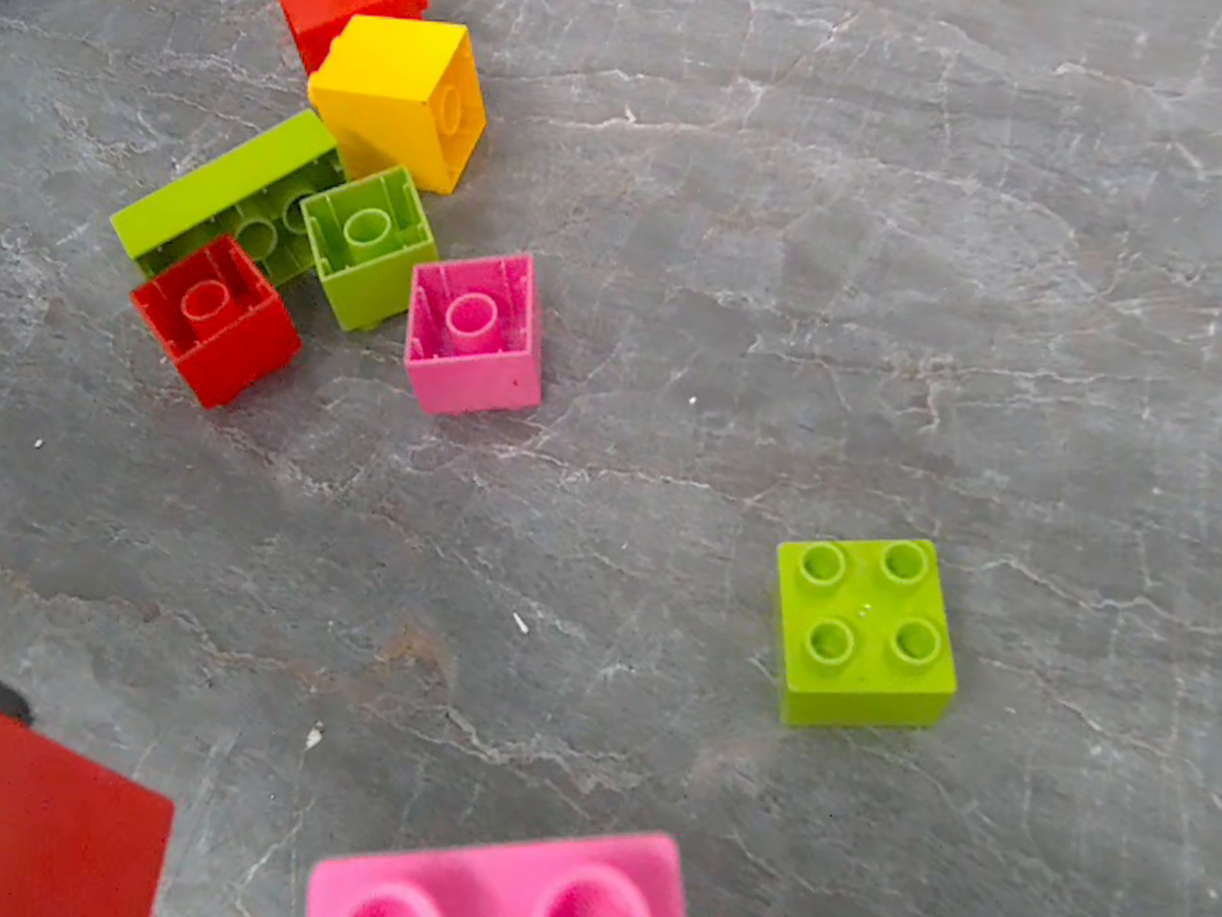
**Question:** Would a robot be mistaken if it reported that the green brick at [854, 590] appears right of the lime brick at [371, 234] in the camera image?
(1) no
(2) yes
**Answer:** (1) no

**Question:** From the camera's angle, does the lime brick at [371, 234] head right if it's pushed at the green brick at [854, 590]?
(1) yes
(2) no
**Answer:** (1) yes

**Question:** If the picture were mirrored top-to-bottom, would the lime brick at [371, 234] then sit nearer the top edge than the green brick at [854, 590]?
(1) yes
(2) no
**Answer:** (2) no

